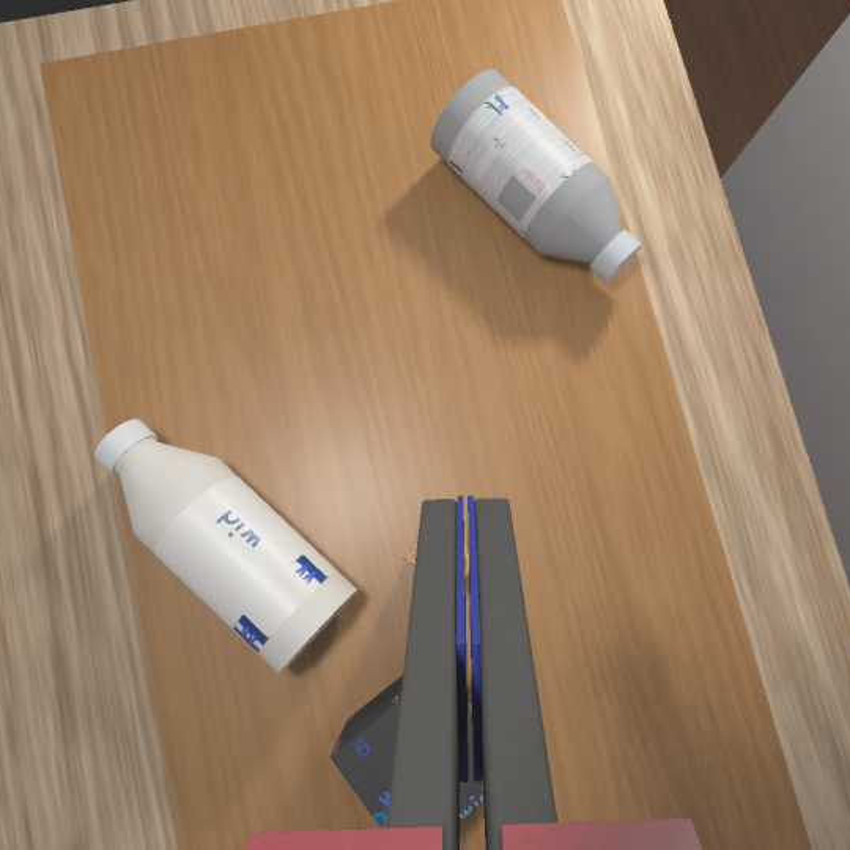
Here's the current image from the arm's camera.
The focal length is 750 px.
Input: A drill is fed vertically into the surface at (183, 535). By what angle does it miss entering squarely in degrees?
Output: 15°
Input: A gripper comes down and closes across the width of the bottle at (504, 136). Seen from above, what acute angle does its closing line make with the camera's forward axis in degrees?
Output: 46°
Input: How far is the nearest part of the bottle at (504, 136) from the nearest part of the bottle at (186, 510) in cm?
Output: 21.4 cm
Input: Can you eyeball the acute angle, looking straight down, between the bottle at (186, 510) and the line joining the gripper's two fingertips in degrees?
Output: 44°
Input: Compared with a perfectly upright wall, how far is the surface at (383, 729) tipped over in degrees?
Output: 89°
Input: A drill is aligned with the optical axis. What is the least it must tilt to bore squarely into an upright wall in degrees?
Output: 81°
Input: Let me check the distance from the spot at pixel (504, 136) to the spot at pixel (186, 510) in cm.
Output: 26.6 cm
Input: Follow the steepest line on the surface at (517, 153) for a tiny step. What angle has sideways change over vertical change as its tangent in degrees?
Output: 71°
